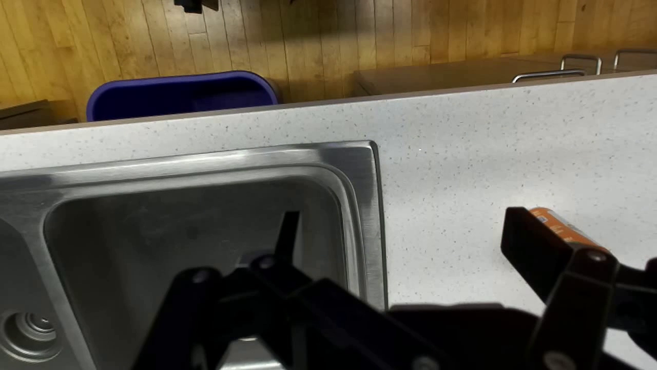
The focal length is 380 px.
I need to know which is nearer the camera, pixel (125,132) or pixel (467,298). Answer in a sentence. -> Comparing how far pixel (125,132) and pixel (467,298) are from the camera, the nearer is pixel (125,132).
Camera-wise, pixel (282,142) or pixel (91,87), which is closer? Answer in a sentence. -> Of the two, pixel (282,142) and pixel (91,87), the one nearest the camera is pixel (282,142).
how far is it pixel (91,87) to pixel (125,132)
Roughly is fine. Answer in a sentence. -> The Euclidean distance from pixel (91,87) to pixel (125,132) measures 115cm.
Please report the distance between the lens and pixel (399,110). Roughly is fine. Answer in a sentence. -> The camera sees pixel (399,110) at a depth of 42cm.
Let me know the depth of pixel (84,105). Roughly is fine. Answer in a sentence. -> Pixel (84,105) sits 136cm from the camera.
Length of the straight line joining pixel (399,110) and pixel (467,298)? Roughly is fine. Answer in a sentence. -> The Euclidean distance from pixel (399,110) to pixel (467,298) measures 27cm.
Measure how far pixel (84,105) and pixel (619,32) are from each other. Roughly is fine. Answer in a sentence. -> The vector from pixel (84,105) to pixel (619,32) has a length of 191cm.
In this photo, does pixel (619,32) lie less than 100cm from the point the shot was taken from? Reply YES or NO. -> NO.
